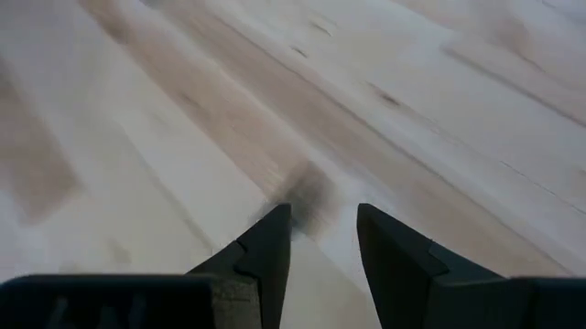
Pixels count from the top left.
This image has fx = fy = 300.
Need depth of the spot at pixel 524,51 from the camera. about 196 mm
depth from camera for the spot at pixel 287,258 about 96 mm
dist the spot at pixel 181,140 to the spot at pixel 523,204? about 219 mm
